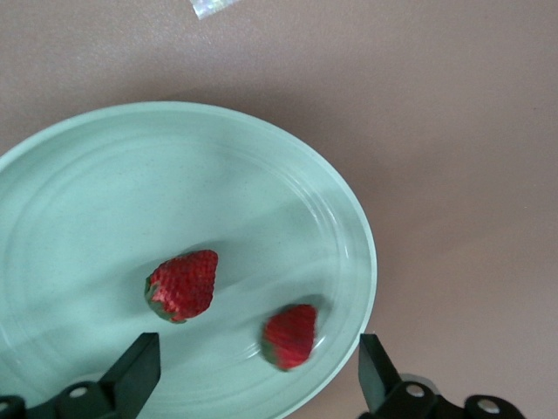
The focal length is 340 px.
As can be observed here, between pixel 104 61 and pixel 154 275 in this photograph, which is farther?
pixel 154 275

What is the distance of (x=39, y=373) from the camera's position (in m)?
0.17

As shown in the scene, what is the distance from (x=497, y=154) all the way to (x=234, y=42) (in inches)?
6.38

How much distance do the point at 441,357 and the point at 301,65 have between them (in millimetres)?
233

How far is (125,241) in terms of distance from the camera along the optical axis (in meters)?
0.17

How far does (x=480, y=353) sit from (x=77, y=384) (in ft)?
0.92

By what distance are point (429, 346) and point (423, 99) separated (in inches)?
6.95

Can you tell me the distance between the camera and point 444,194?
0.661 feet

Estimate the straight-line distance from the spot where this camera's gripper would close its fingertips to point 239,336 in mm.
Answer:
41

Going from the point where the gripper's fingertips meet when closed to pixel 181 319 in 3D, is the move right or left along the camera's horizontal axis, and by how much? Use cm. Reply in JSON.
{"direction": "left", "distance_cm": 3.8}

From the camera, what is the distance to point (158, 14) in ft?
0.46

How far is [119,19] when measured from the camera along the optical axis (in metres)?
0.14

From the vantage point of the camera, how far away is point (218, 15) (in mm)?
144

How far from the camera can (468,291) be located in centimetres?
23.5

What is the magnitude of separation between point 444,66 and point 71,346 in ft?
0.80

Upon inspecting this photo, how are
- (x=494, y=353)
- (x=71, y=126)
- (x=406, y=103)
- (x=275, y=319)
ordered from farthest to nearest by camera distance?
(x=494, y=353) > (x=275, y=319) > (x=406, y=103) > (x=71, y=126)

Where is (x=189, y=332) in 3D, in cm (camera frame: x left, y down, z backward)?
(5.3, 6.8, -19.3)

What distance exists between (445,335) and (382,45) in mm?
204

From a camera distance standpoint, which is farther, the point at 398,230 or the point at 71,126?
the point at 398,230

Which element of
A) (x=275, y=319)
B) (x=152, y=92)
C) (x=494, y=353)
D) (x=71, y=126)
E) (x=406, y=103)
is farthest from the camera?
(x=494, y=353)

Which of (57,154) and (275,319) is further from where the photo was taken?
(275,319)

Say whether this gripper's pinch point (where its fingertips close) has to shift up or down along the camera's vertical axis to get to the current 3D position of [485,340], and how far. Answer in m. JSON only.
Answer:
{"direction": "down", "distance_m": 0.036}

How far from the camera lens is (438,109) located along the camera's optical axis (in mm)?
181

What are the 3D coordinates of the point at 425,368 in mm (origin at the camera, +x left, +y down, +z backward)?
(-110, 119, -256)

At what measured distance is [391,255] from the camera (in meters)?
0.21

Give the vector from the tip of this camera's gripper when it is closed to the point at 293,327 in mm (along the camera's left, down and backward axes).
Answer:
(-17, 3, -29)

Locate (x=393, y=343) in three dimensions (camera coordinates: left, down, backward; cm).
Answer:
(-8.0, 9.2, -23.9)
